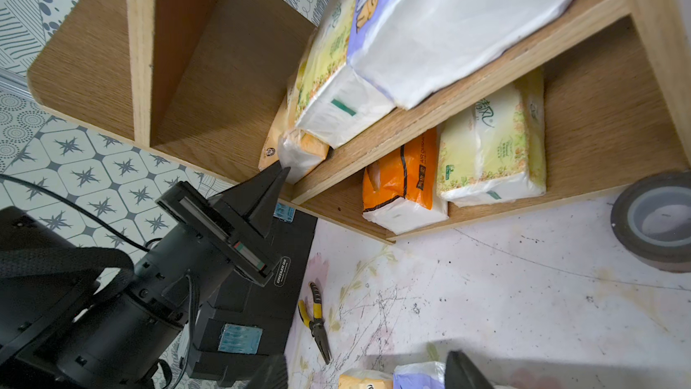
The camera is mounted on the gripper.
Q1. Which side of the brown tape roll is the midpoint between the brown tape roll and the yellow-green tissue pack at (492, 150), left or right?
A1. left

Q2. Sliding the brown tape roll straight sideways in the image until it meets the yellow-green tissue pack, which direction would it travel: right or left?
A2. left

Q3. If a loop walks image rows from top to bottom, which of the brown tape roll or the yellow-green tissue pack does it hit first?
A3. the yellow-green tissue pack

